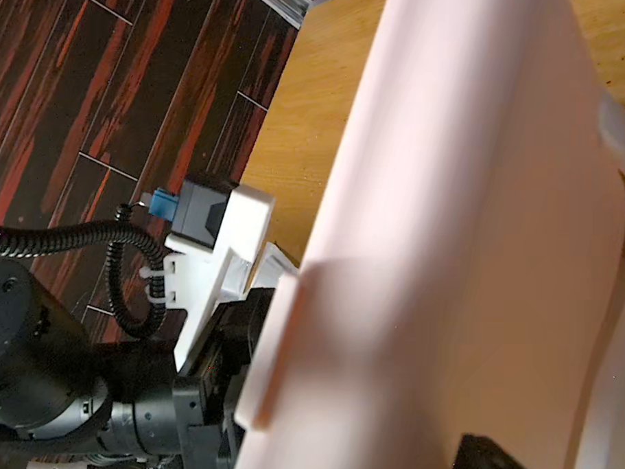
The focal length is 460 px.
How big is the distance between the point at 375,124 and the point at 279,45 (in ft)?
2.88

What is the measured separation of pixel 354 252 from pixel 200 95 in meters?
0.81

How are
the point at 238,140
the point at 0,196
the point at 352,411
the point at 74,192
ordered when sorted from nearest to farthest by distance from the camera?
the point at 352,411 → the point at 0,196 → the point at 74,192 → the point at 238,140

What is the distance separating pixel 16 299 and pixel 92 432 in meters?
0.08

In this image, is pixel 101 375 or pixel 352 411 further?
pixel 101 375

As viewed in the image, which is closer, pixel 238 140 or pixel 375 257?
pixel 375 257

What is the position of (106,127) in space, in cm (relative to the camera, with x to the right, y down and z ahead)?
(-36.3, -17.6, 74.9)

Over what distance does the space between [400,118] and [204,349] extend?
0.15 meters

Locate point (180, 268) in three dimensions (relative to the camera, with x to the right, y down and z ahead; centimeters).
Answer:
(-6.6, 1.6, 22.1)

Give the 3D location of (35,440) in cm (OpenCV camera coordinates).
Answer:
(-14.0, 9.7, 21.5)

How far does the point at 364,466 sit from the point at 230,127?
845 mm

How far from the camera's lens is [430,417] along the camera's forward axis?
101 millimetres

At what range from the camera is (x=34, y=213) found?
702 mm

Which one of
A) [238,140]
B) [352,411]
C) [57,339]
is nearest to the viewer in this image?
[352,411]

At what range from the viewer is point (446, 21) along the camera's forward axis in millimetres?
105

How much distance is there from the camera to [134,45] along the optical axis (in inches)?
29.59

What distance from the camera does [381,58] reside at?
11.0cm

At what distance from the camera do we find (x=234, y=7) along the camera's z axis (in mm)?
846

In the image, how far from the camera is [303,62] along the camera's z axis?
30.85 inches

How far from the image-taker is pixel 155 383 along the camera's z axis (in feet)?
0.73

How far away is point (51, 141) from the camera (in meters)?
0.70

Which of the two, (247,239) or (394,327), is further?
(247,239)
